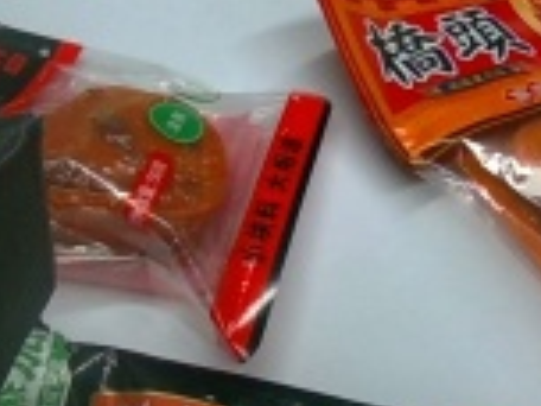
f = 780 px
Find the depth of the spot at pixel (62, 186). Use centimetres. Reply in plain English. The range from the camera to the spot at pixel (62, 186) is 20.7 centimeters.
the depth at the spot at pixel (226, 386)? Use centimetres. Reply in plain English. The distance between the lens and the spot at pixel (226, 386) is 16.9 centimeters.
does the spot at pixel (129, 1) exceed 72 centimeters in distance from the camera no
what is the distance from camera to the spot at pixel (468, 325) minus the distance to the spot at pixel (179, 365)
Use centimetres. Reply in plain English. From the viewpoint, the spot at pixel (468, 325) is farther than the spot at pixel (179, 365) by approximately 4.3 centimeters.
Please tell me the depth of the spot at pixel (364, 347) as seen from the camera. Use centimetres. Reply in plain English. The camera sees the spot at pixel (364, 347) at a depth of 20.7 centimeters.
